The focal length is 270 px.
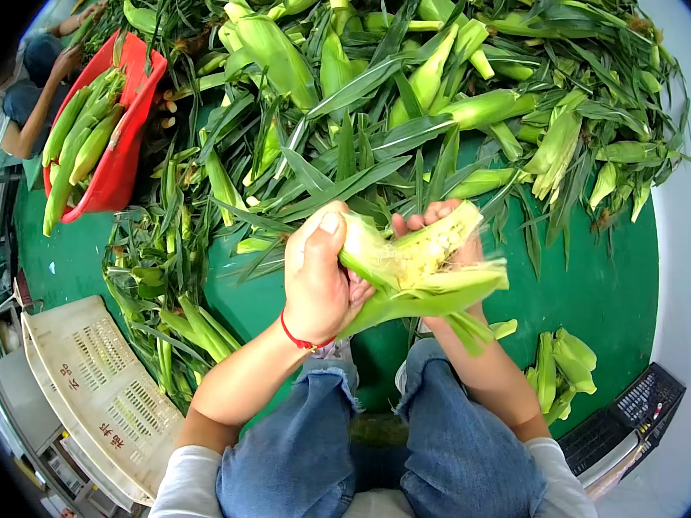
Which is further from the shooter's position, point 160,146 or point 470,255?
point 160,146

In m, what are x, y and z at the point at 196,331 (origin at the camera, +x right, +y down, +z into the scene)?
(-0.329, 0.157, 0.504)

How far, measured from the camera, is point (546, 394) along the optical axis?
47.1 centimetres

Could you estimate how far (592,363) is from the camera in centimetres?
46.7

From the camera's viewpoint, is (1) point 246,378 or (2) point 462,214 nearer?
(2) point 462,214

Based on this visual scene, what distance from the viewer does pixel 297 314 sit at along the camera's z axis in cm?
19.1

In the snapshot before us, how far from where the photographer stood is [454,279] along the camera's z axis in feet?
0.627

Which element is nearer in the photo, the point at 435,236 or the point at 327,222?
the point at 327,222

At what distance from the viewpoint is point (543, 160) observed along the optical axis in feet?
1.222

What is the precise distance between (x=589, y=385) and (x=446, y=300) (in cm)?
69.8

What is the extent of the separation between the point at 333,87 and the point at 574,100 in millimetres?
445

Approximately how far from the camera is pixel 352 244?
16.9cm

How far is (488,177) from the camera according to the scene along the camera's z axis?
42.7cm

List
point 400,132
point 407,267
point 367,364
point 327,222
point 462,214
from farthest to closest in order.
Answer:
point 367,364
point 400,132
point 407,267
point 462,214
point 327,222

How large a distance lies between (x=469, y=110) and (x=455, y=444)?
0.460 m

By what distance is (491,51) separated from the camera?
31.5 centimetres

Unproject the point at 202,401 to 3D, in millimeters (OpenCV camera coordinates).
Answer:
(-163, 158, 236)

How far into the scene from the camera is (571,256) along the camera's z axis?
1.585 feet

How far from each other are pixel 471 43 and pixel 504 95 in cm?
10.6

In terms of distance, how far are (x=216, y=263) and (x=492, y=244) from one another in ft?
1.953

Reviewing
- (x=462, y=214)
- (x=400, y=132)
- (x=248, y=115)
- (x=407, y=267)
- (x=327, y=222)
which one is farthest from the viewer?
(x=248, y=115)

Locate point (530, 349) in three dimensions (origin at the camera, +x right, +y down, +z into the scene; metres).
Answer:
(0.464, 0.233, 0.526)

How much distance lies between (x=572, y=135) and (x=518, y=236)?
24.9 centimetres
